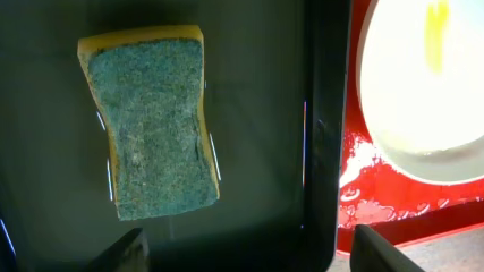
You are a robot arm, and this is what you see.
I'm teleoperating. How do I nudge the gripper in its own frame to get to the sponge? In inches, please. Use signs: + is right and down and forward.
[-1.9, -0.9, 3.3]
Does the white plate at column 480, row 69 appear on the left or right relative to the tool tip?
right
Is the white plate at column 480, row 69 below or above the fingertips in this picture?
above
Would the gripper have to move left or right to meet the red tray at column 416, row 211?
right
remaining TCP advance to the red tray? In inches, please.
6.0
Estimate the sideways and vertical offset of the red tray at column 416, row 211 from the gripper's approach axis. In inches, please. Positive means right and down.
[5.0, 4.7]
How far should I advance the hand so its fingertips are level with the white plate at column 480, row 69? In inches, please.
6.5
